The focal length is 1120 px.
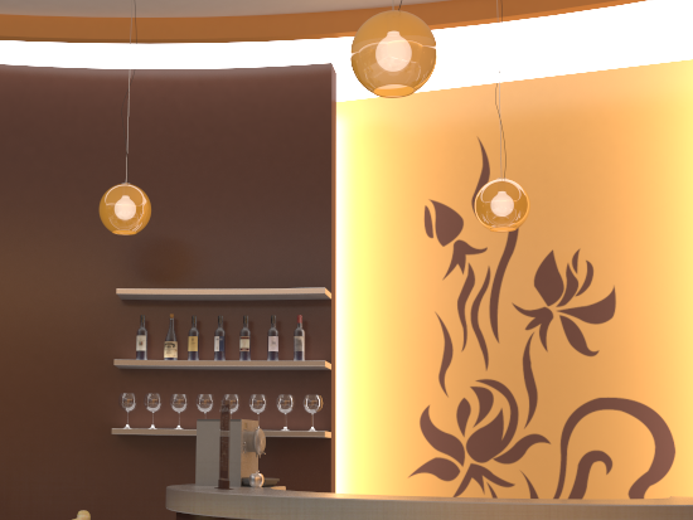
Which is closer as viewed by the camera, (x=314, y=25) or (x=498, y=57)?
(x=314, y=25)

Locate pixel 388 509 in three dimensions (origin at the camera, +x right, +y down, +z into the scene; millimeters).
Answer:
(154, 926, 4177)

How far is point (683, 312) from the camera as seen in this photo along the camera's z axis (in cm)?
717

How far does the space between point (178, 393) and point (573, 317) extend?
2.58 meters

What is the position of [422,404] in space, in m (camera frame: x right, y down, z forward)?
(0.50, 0.97, 7.58)

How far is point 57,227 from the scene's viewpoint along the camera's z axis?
281 inches

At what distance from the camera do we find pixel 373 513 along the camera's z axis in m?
4.19

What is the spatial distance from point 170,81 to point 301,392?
7.36 feet

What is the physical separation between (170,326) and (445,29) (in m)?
2.52

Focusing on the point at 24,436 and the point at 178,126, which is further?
the point at 178,126

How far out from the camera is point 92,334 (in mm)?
7045

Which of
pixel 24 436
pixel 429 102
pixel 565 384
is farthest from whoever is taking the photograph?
pixel 429 102

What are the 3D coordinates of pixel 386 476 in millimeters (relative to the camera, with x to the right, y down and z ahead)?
(263, 1459, 7571)

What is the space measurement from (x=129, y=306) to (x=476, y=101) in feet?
9.07

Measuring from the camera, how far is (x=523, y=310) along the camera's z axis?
24.5 ft

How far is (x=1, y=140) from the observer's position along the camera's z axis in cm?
715

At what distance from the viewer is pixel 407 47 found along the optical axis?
378 cm

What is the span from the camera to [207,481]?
5672 millimetres

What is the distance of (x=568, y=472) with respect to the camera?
23.7 ft

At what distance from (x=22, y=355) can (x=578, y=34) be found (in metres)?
4.04

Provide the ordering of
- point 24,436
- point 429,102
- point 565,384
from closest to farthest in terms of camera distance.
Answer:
1. point 24,436
2. point 565,384
3. point 429,102

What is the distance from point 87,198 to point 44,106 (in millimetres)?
687
